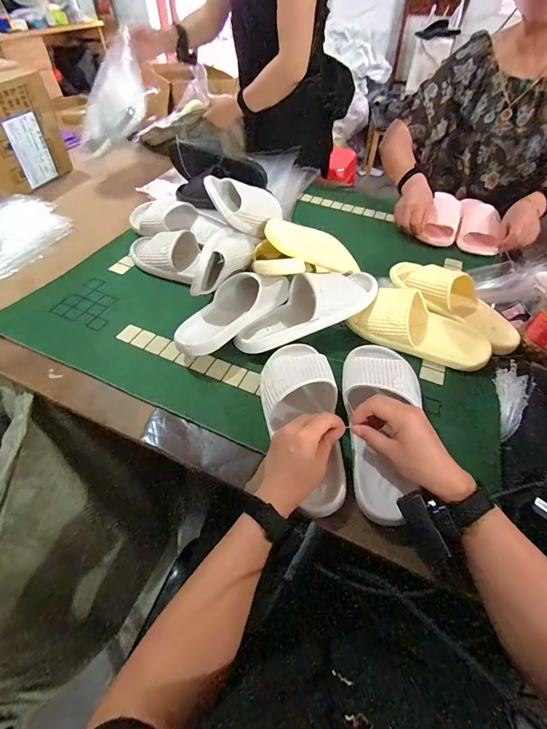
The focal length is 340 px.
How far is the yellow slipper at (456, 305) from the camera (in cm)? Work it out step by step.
Edges: (399, 263), (518, 346)
Physical size across the view ≈ 27.2 cm
Apparent size = √((518 − 399)² + (346 − 263)²) = 145 px
Distance = focal length × physical size / apparent size = 340 × 27.2 / 145 = 63.8 cm
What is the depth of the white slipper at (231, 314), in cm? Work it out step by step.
Edges: (180, 352), (284, 277)
Physical size across the view ≈ 22.9 cm
Apparent size = √((284 − 180)² + (352 − 277)²) = 128 px
Distance = focal length × physical size / apparent size = 340 × 22.9 / 128 = 60.8 cm
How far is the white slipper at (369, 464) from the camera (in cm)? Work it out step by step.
Edges: (382, 346), (382, 525)
Physical size across the view ≈ 24.7 cm
Apparent size = 525 − 346 = 179 px
Distance = focal length × physical size / apparent size = 340 × 24.7 / 179 = 46.9 cm
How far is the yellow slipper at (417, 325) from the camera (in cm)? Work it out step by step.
Edges: (355, 315), (489, 361)
Physical size across the view ≈ 25.1 cm
Apparent size = √((489 − 355)² + (361 − 315)²) = 142 px
Distance = focal length × physical size / apparent size = 340 × 25.1 / 142 = 60.1 cm
